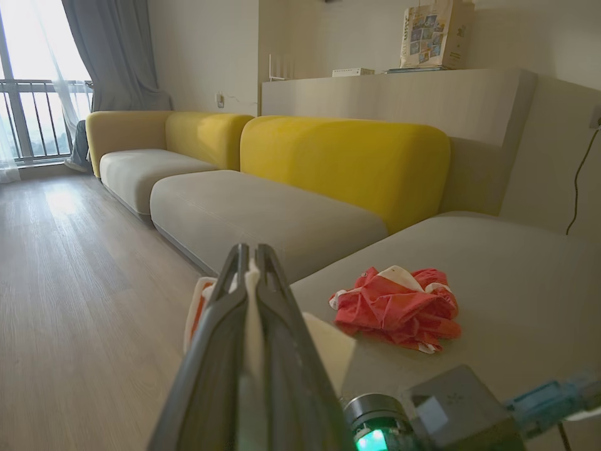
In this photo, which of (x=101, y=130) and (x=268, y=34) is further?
(x=101, y=130)

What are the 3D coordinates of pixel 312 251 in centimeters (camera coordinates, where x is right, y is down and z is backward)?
(3.1, 7.7, -93.0)

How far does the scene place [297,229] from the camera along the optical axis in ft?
3.209

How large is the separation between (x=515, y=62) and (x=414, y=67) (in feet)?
1.261

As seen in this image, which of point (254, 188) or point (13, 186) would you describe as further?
point (13, 186)

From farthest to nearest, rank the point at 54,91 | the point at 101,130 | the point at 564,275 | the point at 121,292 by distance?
the point at 54,91 → the point at 101,130 → the point at 121,292 → the point at 564,275

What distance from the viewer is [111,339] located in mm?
929

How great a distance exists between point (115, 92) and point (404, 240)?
3.052 m

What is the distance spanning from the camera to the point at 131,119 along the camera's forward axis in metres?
2.371

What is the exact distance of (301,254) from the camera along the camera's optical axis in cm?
91.0

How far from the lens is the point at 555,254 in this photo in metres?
0.896

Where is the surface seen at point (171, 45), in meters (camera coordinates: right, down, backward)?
(-1.244, -1.753, -2.766)

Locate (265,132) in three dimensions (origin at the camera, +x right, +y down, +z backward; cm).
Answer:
(-19.5, -51.2, -166.4)

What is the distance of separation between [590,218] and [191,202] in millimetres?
1526

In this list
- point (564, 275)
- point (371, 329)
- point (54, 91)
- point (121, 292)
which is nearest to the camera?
point (371, 329)

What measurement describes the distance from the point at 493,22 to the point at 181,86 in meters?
2.447

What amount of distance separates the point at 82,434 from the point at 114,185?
168.1cm

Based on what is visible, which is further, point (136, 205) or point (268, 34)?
point (268, 34)

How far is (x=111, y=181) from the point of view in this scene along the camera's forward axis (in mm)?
1979

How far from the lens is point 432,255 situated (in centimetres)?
83.2

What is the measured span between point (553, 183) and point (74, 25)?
3632mm

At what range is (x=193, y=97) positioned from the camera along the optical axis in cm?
265.8

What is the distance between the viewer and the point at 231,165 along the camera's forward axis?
191.7 centimetres
